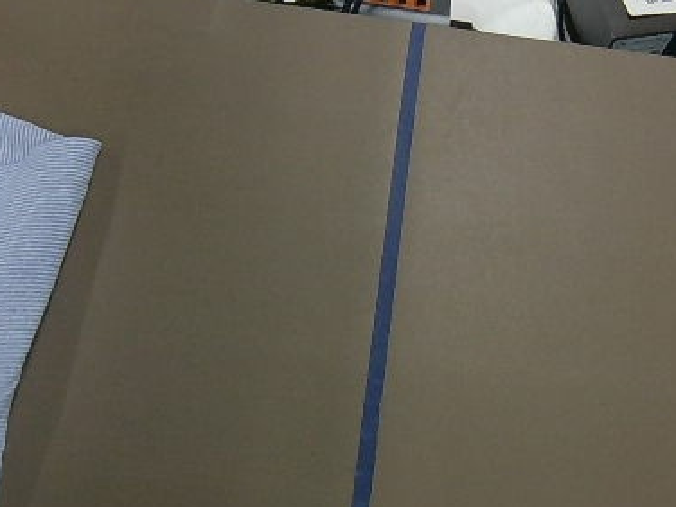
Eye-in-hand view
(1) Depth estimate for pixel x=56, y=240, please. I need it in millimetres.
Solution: 495 mm
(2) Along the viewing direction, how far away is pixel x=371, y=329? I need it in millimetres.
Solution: 494 mm
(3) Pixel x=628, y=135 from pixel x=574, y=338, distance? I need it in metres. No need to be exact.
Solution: 0.15 m
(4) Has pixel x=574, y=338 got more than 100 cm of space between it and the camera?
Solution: No
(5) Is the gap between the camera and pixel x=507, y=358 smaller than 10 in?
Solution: No
